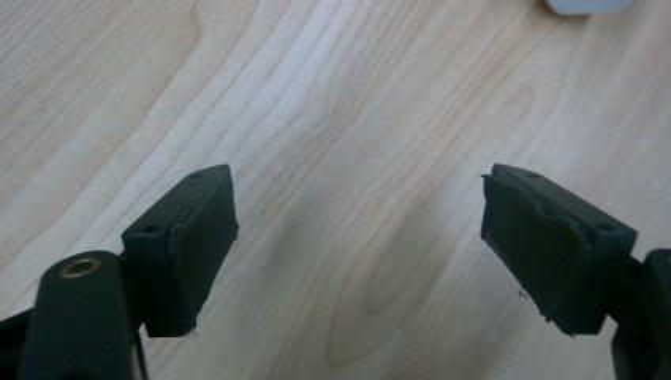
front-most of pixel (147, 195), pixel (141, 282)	pixel (141, 282)
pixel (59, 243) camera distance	125 mm
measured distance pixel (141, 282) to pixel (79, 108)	103 mm
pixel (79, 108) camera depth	135 mm
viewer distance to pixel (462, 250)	122 mm
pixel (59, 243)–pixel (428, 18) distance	166 mm
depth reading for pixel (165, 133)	132 mm
